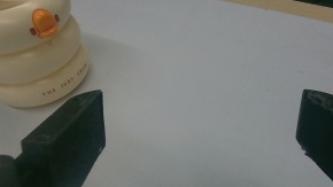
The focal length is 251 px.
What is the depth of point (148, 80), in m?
0.269
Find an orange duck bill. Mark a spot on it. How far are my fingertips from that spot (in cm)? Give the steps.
Where the fingertips would meet: pixel (197, 102), depth ≈ 11.2 cm
Orange duck bill: pixel (44, 23), depth ≈ 19.3 cm
Forward = object depth - fingertip depth = 19.3 - 11.2 = 8.1 cm
Right of the fingertips ≈ -11.2 cm
Down from the fingertips ≈ -5.7 cm
Straight-line distance = sqrt(forward^2 + right^2 + down^2) = sqrt(8.1^2 + (-11.2)^2 + (-5.7)^2) = 15.0 cm
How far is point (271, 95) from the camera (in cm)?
25.3
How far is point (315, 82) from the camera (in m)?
0.266
